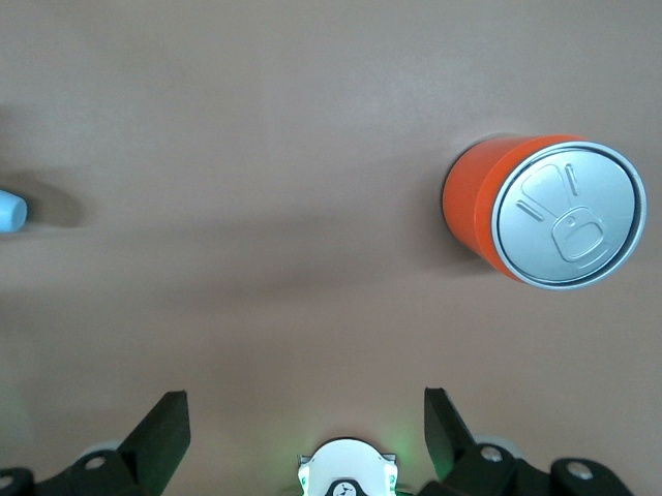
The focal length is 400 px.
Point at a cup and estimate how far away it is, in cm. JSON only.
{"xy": [11, 212], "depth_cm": 58.1}
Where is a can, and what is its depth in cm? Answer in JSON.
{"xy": [543, 212], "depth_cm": 42.3}
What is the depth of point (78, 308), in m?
0.69
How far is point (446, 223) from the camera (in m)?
0.63
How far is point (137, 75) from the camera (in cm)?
59.3
